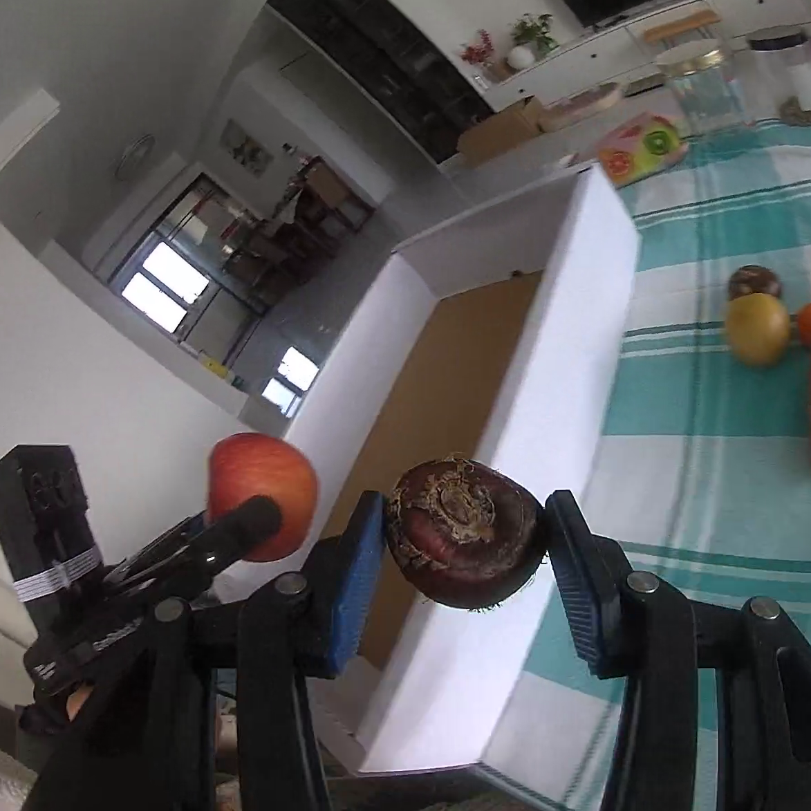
If the wrist rolled 180 degrees so the camera is upside down, would the yellow fruit seen at 759,327 show up to the left or right of the dark wrinkly round fruit seen at 463,529? -> Left
Would the left-right distance between the yellow fruit seen at 759,327 and the dark wrinkly round fruit seen at 463,529 start shrinking if the yellow fruit seen at 759,327 rolled toward the right of the picture? -> No
